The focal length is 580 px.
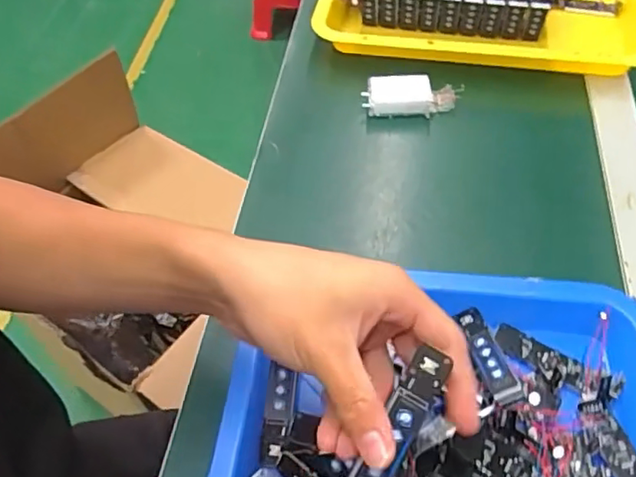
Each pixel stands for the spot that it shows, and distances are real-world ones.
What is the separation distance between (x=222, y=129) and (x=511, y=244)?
1946 millimetres

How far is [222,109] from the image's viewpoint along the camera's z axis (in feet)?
7.309

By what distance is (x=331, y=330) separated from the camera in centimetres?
26.5

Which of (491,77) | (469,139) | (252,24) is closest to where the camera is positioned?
(469,139)

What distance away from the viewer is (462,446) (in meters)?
0.327

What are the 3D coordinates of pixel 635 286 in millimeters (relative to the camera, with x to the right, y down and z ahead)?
(232, 35, 426)

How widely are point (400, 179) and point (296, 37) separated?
208 mm

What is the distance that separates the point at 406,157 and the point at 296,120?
112 mm

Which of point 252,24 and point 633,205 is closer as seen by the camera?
point 633,205

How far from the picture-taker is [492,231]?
46.4 cm

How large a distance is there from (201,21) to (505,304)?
6.710ft

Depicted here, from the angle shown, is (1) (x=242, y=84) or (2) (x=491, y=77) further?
(1) (x=242, y=84)

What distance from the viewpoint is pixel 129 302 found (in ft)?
1.085

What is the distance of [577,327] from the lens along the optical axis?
39.2cm

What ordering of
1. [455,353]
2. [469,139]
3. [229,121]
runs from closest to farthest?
1. [455,353]
2. [469,139]
3. [229,121]

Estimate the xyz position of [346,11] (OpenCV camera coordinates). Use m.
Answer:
(0.030, -0.243, 0.623)

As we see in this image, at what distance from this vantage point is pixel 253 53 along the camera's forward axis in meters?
2.040

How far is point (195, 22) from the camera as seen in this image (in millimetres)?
2186

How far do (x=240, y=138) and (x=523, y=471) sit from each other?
2064 mm

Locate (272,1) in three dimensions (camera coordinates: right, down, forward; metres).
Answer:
(-0.144, -0.753, 1.859)

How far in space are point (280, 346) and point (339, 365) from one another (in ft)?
0.097

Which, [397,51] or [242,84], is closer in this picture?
[397,51]

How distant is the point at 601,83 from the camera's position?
56.8cm
